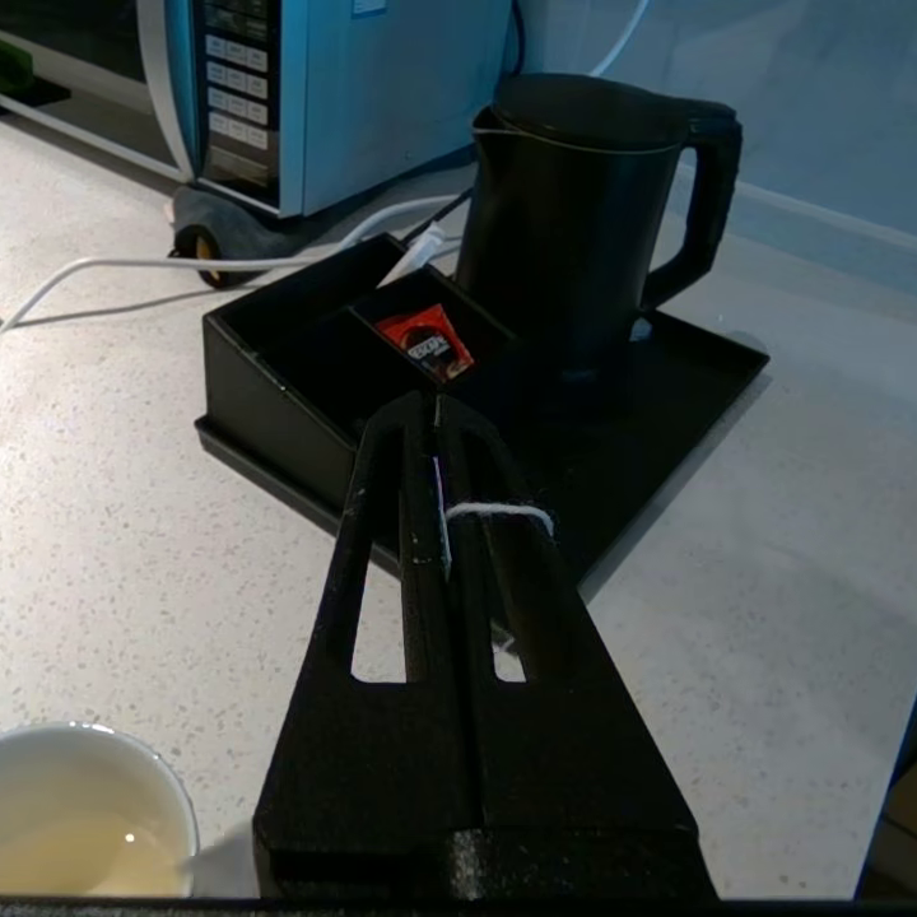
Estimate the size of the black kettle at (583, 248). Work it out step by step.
Physical span ≈ 17.7 cm
Edge pixels: (558, 368), (619, 84)
Span in the image = √((619 − 558)² + (368 − 84)²) = 290 px
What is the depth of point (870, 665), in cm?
43.0
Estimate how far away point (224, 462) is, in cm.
50.7
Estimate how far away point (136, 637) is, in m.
0.407
